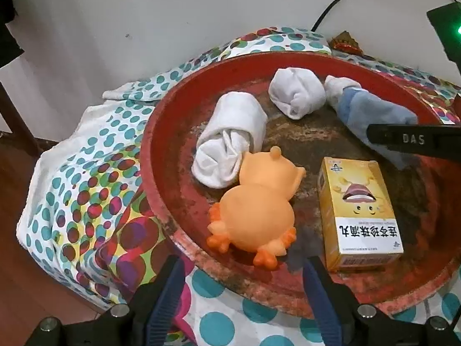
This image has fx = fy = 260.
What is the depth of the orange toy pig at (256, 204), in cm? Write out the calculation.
Actual span ~ 5.0 cm
Endpoints: (230, 188), (295, 229)
Span in pixels = sqrt((295 - 230)**2 + (229 - 188)**2) = 77 px
Distance = focal length * actual span / span in pixels = 260 * 5.0 / 77 = 16.9 cm
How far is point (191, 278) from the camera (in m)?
0.173
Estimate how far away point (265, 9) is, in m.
0.406
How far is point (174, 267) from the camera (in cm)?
10.2
